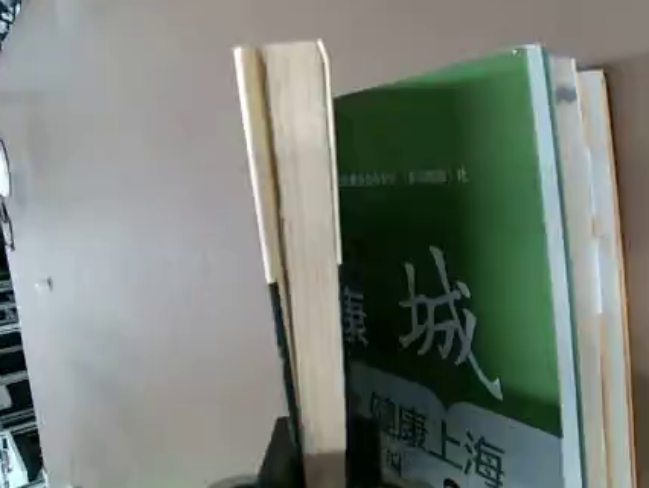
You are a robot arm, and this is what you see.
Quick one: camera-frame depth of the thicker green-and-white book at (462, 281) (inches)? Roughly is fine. Approximately 8 inches.
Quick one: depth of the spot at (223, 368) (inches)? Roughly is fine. Approximately 20 inches.
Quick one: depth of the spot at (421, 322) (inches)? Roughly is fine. Approximately 9 inches.
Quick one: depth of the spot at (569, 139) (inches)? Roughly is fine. Approximately 7 inches.
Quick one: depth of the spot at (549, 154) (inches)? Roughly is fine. Approximately 6 inches.
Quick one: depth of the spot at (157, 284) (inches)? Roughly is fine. Approximately 25 inches.
